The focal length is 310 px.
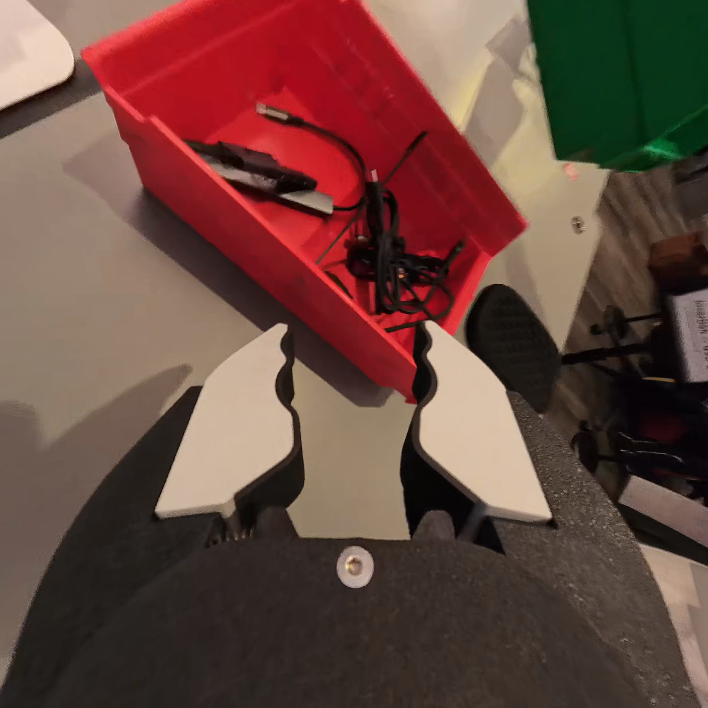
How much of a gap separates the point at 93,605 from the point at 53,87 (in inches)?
13.22

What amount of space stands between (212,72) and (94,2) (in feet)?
0.414

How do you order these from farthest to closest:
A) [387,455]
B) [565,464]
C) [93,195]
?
[387,455]
[93,195]
[565,464]

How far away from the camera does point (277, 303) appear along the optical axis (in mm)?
282

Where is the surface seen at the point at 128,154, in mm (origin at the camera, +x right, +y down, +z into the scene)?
(-173, -153, 240)

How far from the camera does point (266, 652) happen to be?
0.138ft

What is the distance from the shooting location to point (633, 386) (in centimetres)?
177.7

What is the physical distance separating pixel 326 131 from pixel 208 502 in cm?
36.2

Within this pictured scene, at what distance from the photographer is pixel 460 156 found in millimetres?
289

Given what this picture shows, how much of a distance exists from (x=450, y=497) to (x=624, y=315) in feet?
9.405

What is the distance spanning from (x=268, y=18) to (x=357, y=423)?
1.089 feet

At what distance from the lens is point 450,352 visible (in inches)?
4.20

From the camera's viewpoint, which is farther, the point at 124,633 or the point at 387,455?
the point at 387,455

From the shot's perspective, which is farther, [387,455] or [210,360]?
[387,455]

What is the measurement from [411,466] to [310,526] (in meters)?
0.237

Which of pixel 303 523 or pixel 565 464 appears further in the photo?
pixel 303 523

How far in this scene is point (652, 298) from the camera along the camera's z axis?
2466 mm

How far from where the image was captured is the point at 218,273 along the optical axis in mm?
261

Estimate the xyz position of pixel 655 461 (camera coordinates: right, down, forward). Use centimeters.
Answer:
(161.4, 57.2, 166.0)

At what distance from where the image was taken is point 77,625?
0.156 feet

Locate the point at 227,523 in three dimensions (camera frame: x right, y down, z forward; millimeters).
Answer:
(-25, 33, 63)

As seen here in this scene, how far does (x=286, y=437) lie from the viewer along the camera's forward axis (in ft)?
0.250

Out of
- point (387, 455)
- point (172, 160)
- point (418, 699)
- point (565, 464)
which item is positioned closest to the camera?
point (418, 699)
